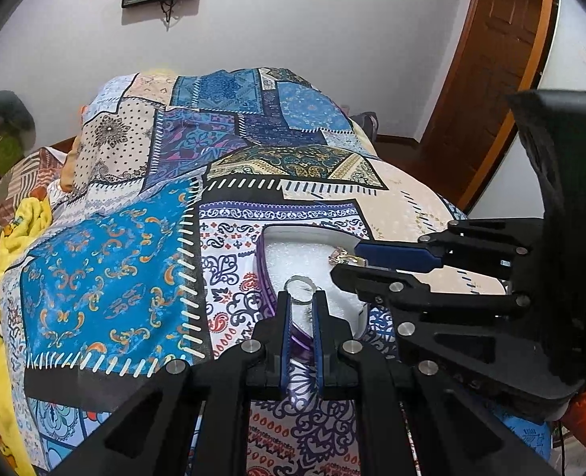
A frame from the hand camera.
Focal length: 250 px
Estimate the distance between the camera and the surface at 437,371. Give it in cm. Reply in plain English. Estimated at 6.0 cm.
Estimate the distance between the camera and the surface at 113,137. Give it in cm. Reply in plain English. Estimated at 38.1 cm.
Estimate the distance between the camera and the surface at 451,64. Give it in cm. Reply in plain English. Estimated at 131.7 cm.
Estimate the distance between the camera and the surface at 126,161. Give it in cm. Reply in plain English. Estimated at 38.7 cm.
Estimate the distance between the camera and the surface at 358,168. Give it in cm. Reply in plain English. Estimated at 33.1 cm.
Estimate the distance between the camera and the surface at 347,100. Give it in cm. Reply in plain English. Estimated at 152.2 cm.
